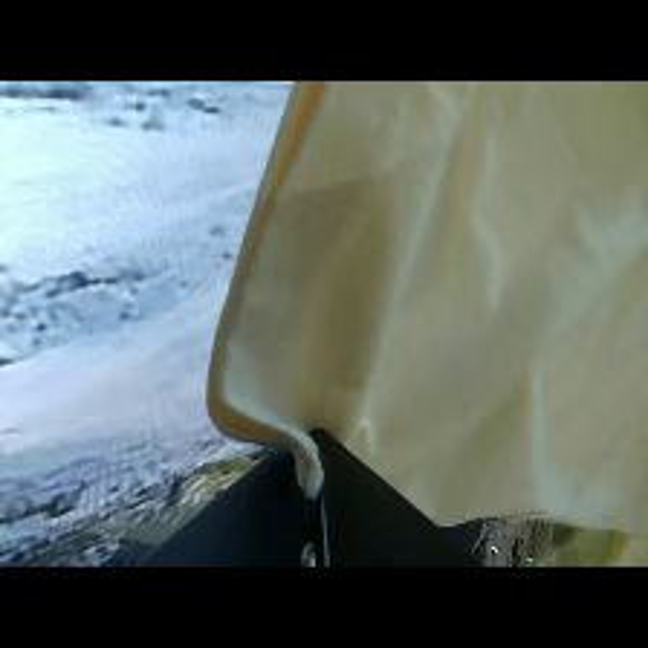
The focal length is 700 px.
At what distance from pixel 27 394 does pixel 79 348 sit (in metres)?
0.02

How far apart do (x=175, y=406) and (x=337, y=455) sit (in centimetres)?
6.2

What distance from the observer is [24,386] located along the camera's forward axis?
0.522ft

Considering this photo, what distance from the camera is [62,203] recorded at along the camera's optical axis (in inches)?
5.89

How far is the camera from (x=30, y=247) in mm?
149

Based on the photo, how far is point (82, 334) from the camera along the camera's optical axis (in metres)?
0.16

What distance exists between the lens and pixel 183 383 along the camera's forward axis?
188mm

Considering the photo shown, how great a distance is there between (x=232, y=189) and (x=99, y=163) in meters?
0.04

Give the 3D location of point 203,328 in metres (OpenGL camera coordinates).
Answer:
(-0.026, 0.002, -0.185)

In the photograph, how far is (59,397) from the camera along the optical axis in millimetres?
166

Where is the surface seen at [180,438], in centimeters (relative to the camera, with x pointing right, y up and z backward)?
(-3.4, -2.9, -19.4)

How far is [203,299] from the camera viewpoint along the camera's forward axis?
0.18 metres

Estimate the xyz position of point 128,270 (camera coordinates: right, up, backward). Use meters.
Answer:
(-0.041, 0.015, -0.165)

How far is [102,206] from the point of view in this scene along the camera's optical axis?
0.16 meters

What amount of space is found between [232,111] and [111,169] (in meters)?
0.03

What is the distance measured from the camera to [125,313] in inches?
6.66

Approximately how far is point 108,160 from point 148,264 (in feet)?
0.09

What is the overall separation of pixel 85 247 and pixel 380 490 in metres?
0.09
